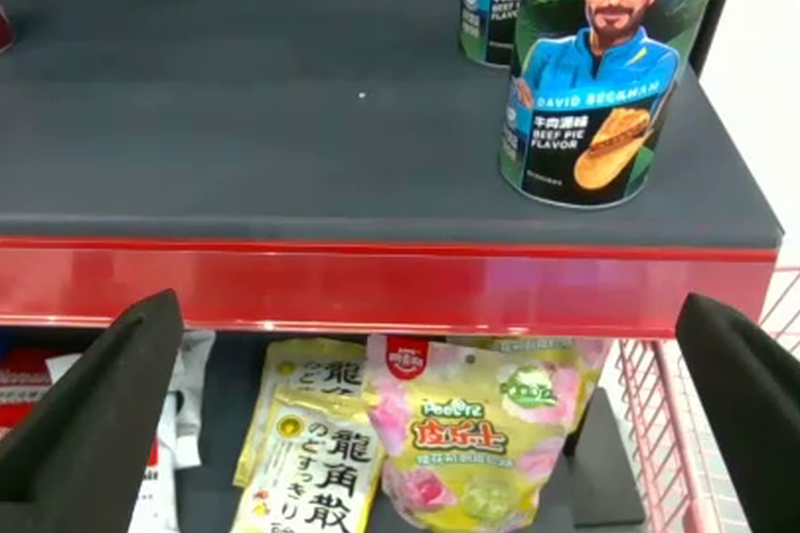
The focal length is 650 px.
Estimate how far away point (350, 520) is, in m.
0.608
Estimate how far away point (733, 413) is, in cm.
10.6
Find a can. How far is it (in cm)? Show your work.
Position in the image: (605, 30)
Edge pixels: (511, 77), (666, 97)
Size in the image = √((666 − 511)² + (97 − 77)²) = 156 px
True size ≈ 5.8 cm
Distance from the camera = focal length × true size / size in the image = 650 × 5.8 / 156 = 24.2 cm
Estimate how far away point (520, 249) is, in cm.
27.1
